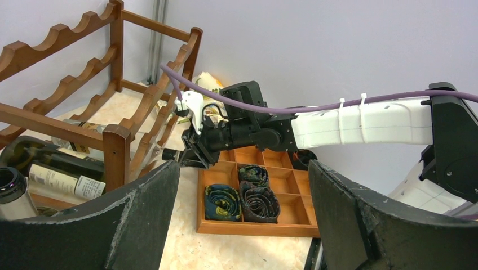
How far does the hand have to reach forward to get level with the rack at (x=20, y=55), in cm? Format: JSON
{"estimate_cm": 24.9}
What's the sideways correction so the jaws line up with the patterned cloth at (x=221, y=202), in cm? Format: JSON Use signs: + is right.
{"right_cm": -4.7}
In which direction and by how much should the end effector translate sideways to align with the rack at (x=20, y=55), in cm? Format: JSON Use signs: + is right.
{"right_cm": -34.1}
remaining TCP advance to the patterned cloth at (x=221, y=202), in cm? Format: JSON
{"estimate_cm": 15.3}
